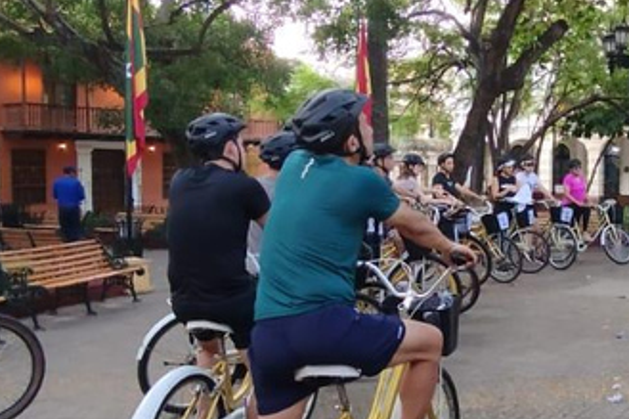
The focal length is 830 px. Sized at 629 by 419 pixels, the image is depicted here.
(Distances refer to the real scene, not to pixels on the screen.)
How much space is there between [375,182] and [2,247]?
41.3ft

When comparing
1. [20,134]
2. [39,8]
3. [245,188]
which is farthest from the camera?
[20,134]

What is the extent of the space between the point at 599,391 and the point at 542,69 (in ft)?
82.8

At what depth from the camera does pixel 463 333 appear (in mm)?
8033

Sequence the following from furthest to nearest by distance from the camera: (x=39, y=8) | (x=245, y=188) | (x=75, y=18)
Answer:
(x=75, y=18)
(x=39, y=8)
(x=245, y=188)

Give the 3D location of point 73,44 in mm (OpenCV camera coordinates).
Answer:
(-5277, -3702, 19908)

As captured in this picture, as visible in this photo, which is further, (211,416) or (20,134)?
(20,134)

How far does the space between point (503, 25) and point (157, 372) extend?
386 inches

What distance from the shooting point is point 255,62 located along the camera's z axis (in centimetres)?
2316

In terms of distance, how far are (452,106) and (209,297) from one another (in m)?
30.7

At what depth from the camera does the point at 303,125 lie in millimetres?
2954

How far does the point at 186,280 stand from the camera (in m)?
4.07

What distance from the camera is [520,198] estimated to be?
42.1 feet

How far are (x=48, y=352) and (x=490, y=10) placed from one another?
18639 millimetres

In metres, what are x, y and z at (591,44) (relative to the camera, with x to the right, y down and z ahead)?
(9.18, -5.48, 26.56)

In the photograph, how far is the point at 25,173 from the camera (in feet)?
103

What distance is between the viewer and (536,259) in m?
12.3

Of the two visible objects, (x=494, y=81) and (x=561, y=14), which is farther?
(x=561, y=14)

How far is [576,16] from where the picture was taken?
62.0ft

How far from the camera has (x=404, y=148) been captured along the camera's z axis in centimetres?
5348

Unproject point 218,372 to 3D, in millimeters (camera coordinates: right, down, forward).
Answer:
(-444, 787, 4196)

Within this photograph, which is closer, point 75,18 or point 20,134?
point 75,18

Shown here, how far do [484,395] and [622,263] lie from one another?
312 inches
